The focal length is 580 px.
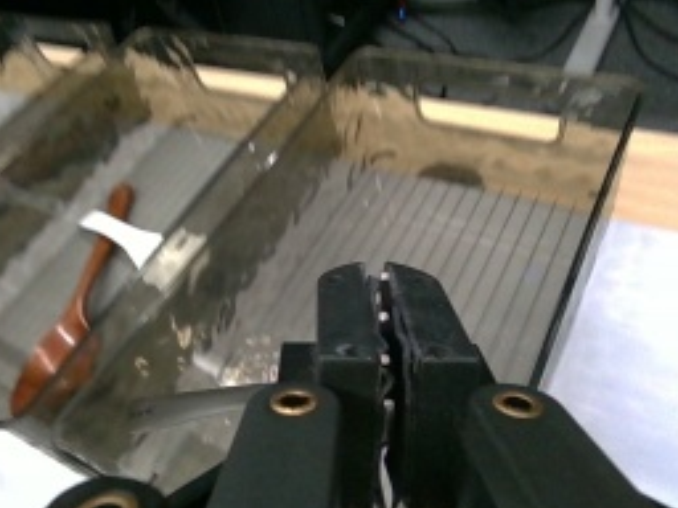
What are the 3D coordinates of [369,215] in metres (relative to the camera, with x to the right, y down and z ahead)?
(0.018, -0.023, 0.351)

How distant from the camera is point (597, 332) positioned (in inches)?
10.72

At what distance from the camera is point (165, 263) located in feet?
0.868

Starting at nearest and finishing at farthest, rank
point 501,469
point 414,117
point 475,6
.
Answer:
1. point 501,469
2. point 414,117
3. point 475,6

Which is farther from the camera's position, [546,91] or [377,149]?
[377,149]

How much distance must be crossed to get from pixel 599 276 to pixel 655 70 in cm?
123.7

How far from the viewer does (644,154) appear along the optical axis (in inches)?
13.89

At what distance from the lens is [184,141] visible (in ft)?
1.431

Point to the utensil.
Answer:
(181, 408)

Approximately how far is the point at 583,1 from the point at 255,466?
1729 millimetres

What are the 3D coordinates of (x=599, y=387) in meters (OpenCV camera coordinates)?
(0.115, 0.059, 0.257)

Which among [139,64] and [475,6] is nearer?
[139,64]

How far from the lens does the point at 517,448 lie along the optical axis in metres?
0.063

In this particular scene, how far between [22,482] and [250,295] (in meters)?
0.152

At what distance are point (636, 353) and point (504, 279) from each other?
70 mm

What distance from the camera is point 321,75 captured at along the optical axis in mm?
339

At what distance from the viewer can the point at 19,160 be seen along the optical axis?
375mm

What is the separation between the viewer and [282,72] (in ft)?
1.205
